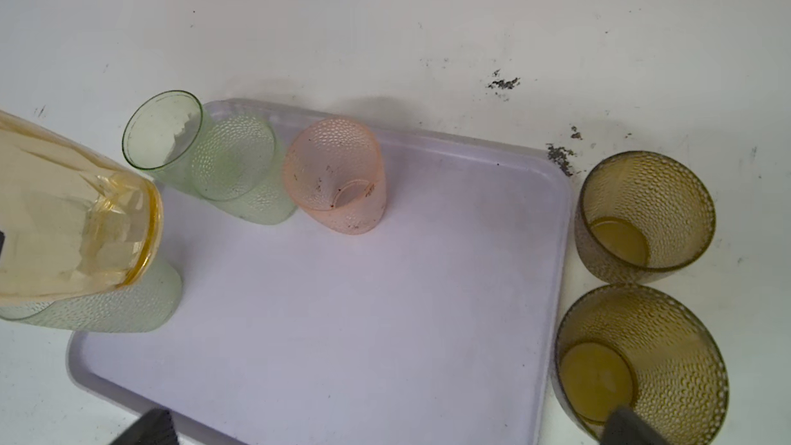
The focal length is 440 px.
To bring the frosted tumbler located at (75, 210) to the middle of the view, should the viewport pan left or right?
left
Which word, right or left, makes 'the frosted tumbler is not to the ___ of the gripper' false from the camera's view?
left
